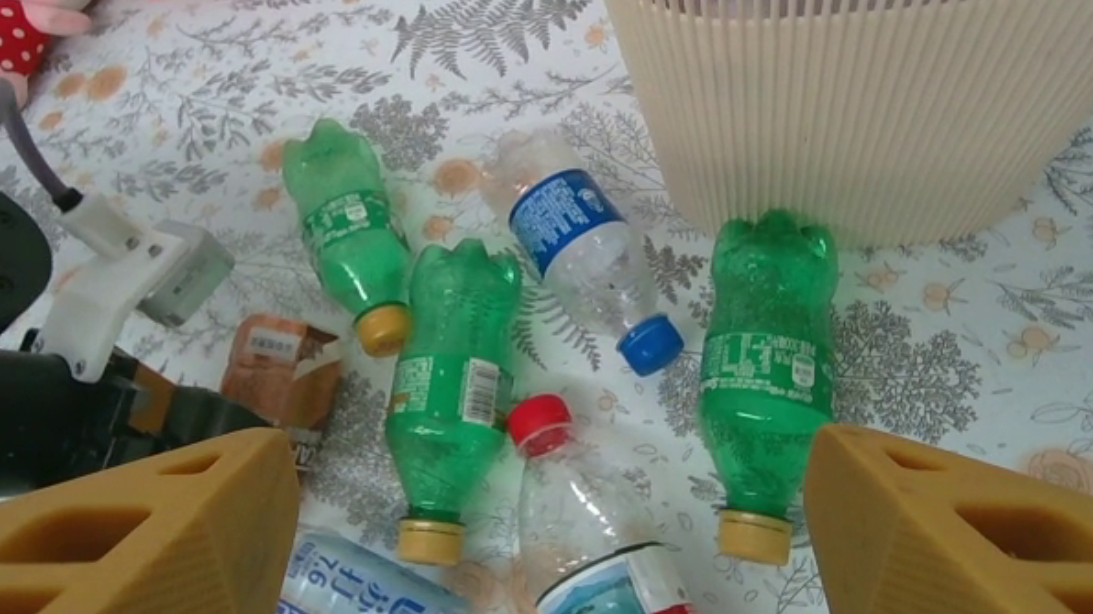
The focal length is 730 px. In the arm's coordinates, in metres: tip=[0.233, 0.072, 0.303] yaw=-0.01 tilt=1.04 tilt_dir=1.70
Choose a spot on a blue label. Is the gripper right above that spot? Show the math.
Blue label: at (353, 596)
Where the gripper would land: (690, 594)
Gap right in the picture ≈ -0.144 m
Gap up in the picture ≈ 0.001 m
Picture right, in the arm's axes = (cos(yaw), sin(yaw)) = (cos(-0.01), sin(-0.01)) = (1.000, -0.010)
Picture up, in the arm's axes = (-sin(yaw), cos(yaw)) = (0.010, 1.000)
Move = gap right × picture right + gap up × picture up = -0.144 × (1.000, -0.010) + 0.001 × (0.010, 1.000) = (-0.144, 0.002) m
Target = tip + move = (0.233, 0.072) + (-0.144, 0.002) = (0.089, 0.074) m
Length of the move = √((-0.144)² + 0.002²) = 0.144 m
Lined up (within 0.02 m)? 0.144 ≥ 0.02, so no
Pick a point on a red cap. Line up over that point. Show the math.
Red cap: at (543, 426)
Where the gripper would land: (690, 594)
Gap right in the picture ≈ -0.063 m
Gap up in the picture ≈ 0.074 m
Picture right, in the arm's axes = (cos(yaw), sin(yaw)) = (cos(-0.01), sin(-0.01)) = (1.000, -0.010)
Picture up, in the arm's axes = (-sin(yaw), cos(yaw)) = (0.010, 1.000)
Move = gap right × picture right + gap up × picture up = -0.063 × (1.000, -0.010) + 0.074 × (0.010, 1.000) = (-0.062, 0.075) m
Target = tip + move = (0.233, 0.072) + (-0.062, 0.075) = (0.171, 0.147) m
Length of the move = √((-0.062)² + 0.075²) = 0.097 m
Already lined up (within 0.02 m)? 0.097 ≥ 0.02, so no
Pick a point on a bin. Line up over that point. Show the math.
Bin: at (839, 74)
Where the gripper would land: (690, 594)
Gap right in the picture ≈ 0.080 m
Gap up in the picture ≈ 0.159 m
Picture right, in the arm's axes = (cos(yaw), sin(yaw)) = (cos(-0.01), sin(-0.01)) = (1.000, -0.010)
Picture up, in the arm's axes = (-sin(yaw), cos(yaw)) = (0.010, 1.000)
Move = gap right × picture right + gap up × picture up = 0.080 × (1.000, -0.010) + 0.159 × (0.010, 1.000) = (0.082, 0.158) m
Target = tip + move = (0.233, 0.072) + (0.082, 0.158) = (0.315, 0.230) m
Length of the move = √(0.082² + 0.158²) = 0.178 m
Already lined up (within 0.02 m)? 0.178 ≥ 0.02, so no
